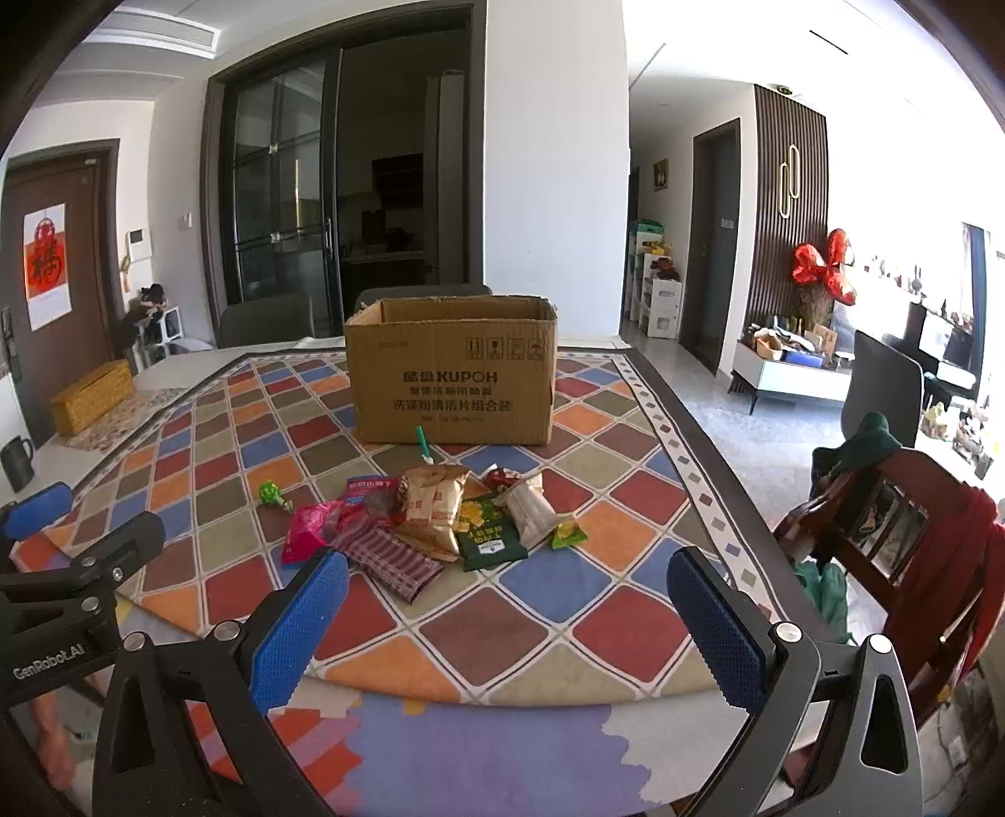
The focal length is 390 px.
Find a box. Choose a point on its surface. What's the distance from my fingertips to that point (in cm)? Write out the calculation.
Where the fingertips would meet: at (511, 539), depth ~ 12.9 cm
Box: at (452, 370), depth ~ 40.4 cm
Ahead = object depth - fingertip depth = 40.4 - 12.9 = 27.5 cm
Right of the fingertips ~ -6.0 cm
Down from the fingertips ~ -10.2 cm
Total distance = sqrt(ahead**2 + right**2 + down**2) = sqrt(27.5**2 + (-6.0)**2 + (-10.2)**2) = 29.9 cm
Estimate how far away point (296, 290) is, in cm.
168.2
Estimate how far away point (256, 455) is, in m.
0.426
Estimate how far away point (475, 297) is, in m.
0.504
